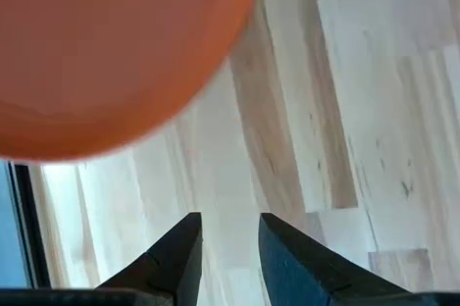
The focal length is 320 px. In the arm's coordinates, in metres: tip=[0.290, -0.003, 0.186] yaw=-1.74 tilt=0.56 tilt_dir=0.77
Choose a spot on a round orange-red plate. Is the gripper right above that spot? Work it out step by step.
Round orange-red plate: pixel (40, 76)
Going straight down, the gripper lands at: (317, 187)
Offset right in the image ≈ -0.098 m
Offset up in the image ≈ 0.064 m
Image right, in the arm's axes = (cos(yaw), sin(yaw)) = (cos(-1.74), sin(-1.74)) = (-0.168, -0.986)
Image up, in the arm's axes = (-sin(yaw), cos(yaw)) = (0.986, -0.168)
Move = offset right * image right + offset up * image up = -0.098 * (-0.168, -0.986) + 0.064 * (0.986, -0.168) = (0.080, 0.086) m
New position = tip + move = (0.290, -0.003) + (0.080, 0.086) = (0.370, 0.083) m
Length of the move = sqrt(0.080^2 + 0.086^2) = 0.117 m
Lined up (within 0.02 m)? 0.117 >= 0.02, so no
